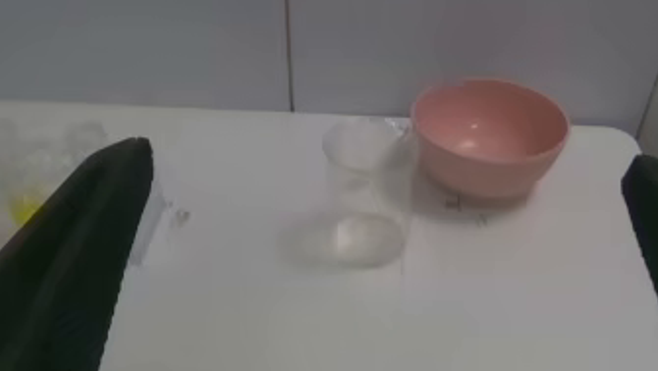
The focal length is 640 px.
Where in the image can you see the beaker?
(362,189)

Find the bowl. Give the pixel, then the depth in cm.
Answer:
[490,132], 65.0 cm

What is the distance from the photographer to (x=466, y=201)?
611mm

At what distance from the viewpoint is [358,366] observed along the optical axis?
473 millimetres

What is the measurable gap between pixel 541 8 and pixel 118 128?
1.538 feet

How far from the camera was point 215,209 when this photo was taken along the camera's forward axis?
2.004 ft

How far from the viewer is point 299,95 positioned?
73.2 centimetres

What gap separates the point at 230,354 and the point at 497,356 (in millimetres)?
202

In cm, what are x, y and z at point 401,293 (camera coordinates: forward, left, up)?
(52.6, -6.0, -8.9)

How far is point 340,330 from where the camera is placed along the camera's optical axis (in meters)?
0.497

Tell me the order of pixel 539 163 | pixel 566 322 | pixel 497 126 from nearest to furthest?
pixel 566 322
pixel 539 163
pixel 497 126

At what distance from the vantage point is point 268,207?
61.0cm

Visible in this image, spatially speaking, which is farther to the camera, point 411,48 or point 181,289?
point 411,48

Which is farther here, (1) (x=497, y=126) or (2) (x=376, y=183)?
(1) (x=497, y=126)

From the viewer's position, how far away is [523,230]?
0.578 m

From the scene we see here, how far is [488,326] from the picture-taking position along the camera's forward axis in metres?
0.498

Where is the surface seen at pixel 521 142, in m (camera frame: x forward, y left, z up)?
(0.631, -0.191, 0.043)

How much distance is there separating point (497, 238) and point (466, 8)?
240 mm

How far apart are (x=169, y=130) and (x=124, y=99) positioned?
0.087 meters
